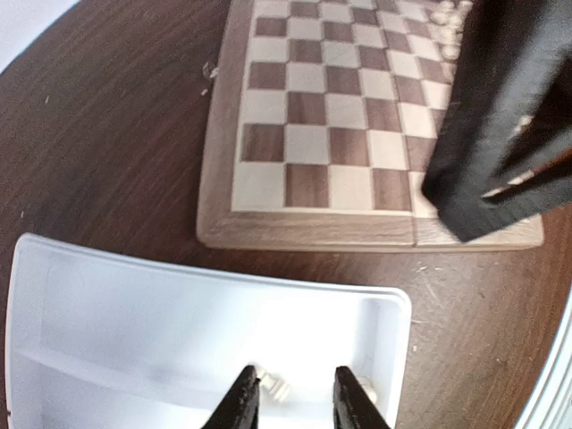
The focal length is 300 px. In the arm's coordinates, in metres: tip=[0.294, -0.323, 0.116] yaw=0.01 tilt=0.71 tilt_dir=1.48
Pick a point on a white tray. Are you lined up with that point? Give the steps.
White tray: at (121, 341)
Where the gripper would land if lowered vertically: (284, 344)
Error right in the picture ≈ -0.116 m
Error up in the picture ≈ -0.007 m
Picture right, in the arm's axes = (cos(yaw), sin(yaw)) = (cos(0.01), sin(0.01)) = (1.000, 0.010)
Picture up, in the arm's axes = (-sin(yaw), cos(yaw)) = (-0.010, 1.000)
Move = error right × picture right + error up × picture up = -0.116 × (1.000, 0.010) + (-0.007) × (-0.010, 1.000) = (-0.116, -0.008) m
Goal = tip + move = (0.294, -0.323) + (-0.116, -0.008) = (0.178, -0.331) m
Distance to move = √((-0.116)² + (-0.008)²) = 0.116 m
Lined up (within 0.02 m)? 0.116 ≥ 0.02, so no
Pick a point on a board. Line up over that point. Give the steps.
Board: at (331, 96)
Where the gripper would land if lowered vertically: (284, 344)
Error right in the picture ≈ 0.032 m
Error up in the picture ≈ 0.177 m
Picture right, in the arm's axes = (cos(yaw), sin(yaw)) = (cos(0.01), sin(0.01)) = (1.000, 0.010)
Picture up, in the arm's axes = (-sin(yaw), cos(yaw)) = (-0.010, 1.000)
Move = error right × picture right + error up × picture up = 0.032 × (1.000, 0.010) + 0.177 × (-0.010, 1.000) = (0.030, 0.177) m
Goal = tip + move = (0.294, -0.323) + (0.030, 0.177) = (0.324, -0.146) m
Distance to move = √(0.030² + 0.177²) = 0.180 m
Lined up to begin with (within 0.02 m)? 0.180 ≥ 0.02, so no
